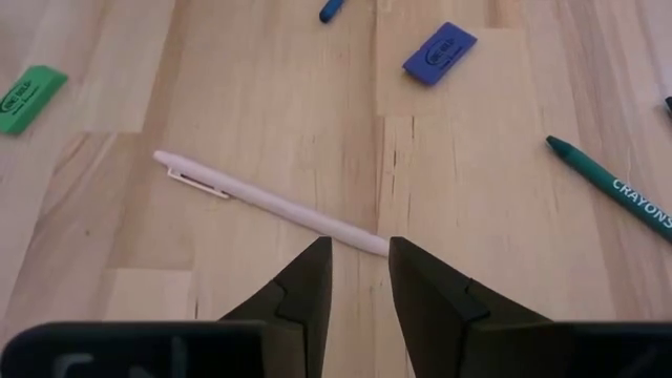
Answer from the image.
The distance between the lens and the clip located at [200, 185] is 7.4 inches.
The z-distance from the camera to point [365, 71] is 8.2 inches.
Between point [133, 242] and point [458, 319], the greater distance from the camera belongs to point [133, 242].
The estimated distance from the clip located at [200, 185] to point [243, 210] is 1.2 inches.
